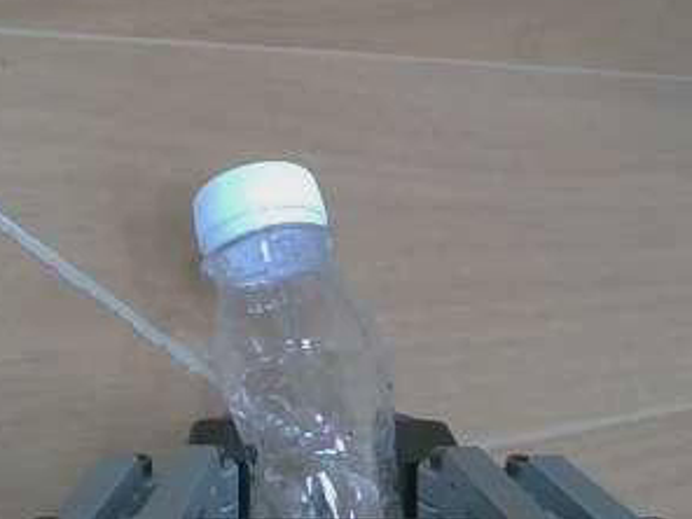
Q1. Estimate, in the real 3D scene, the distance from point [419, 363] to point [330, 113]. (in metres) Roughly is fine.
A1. 0.09 metres

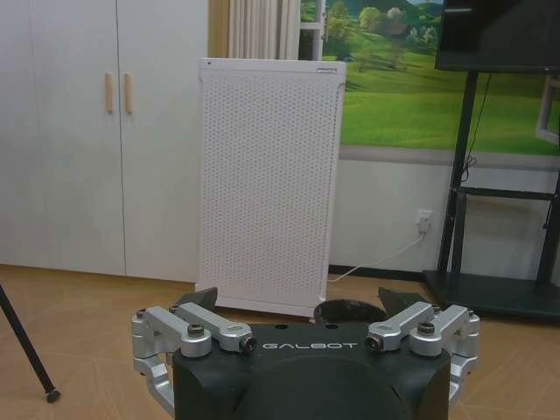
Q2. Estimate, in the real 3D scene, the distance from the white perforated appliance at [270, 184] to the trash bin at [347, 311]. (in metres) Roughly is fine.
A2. 0.55 metres

